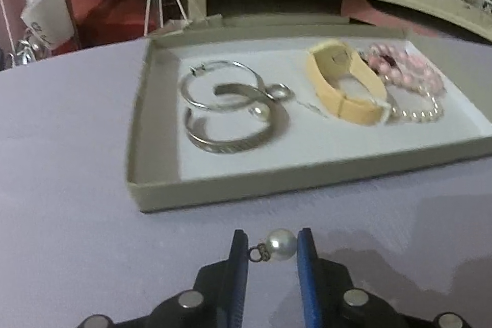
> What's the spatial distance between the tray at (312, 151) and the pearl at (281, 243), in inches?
4.3 in.
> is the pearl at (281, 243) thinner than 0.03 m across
Yes.
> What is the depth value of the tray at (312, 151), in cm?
21.4 cm.
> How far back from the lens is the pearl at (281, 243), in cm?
11.6 cm.
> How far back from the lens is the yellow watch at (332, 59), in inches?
10.1 in.
